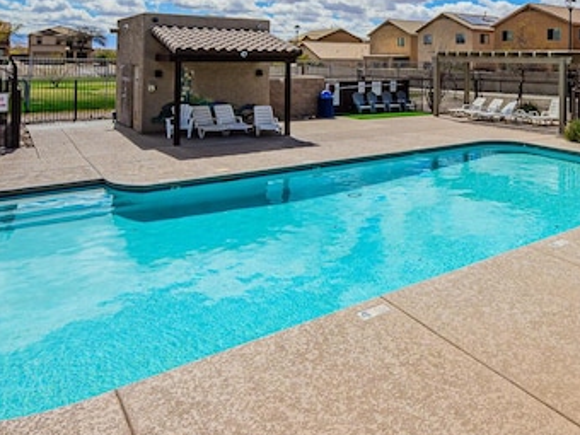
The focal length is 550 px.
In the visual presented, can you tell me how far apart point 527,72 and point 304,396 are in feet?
108

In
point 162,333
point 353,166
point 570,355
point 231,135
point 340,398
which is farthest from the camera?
point 231,135

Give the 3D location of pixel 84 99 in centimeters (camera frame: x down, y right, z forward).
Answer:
(-557, -976, 2528)

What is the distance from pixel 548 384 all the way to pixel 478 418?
0.73 m

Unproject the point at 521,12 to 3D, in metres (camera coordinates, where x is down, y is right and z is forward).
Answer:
(-18.45, 20.60, 51.96)

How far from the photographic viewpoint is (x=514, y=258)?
648 cm

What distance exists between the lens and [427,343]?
173 inches

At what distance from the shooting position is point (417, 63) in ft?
192

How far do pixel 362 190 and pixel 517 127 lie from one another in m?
10.2

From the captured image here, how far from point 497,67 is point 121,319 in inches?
1592

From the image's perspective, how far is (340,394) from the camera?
11.9 ft

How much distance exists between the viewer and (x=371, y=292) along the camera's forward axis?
693 centimetres

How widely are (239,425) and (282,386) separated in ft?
1.70

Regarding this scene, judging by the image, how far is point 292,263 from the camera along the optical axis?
7824mm

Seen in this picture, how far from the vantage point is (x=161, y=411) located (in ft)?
11.0

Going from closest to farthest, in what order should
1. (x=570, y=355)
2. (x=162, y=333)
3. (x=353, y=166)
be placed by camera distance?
(x=570, y=355)
(x=162, y=333)
(x=353, y=166)

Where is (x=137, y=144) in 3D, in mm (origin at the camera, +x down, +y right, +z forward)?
(-1964, -4114, 14417)

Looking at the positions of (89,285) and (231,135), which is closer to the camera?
(89,285)

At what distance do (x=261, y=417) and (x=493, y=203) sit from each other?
8859 millimetres

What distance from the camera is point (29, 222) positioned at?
8739 millimetres

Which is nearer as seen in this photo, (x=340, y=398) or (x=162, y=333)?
(x=340, y=398)

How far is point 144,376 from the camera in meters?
4.83

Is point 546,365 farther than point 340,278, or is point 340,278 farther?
point 340,278
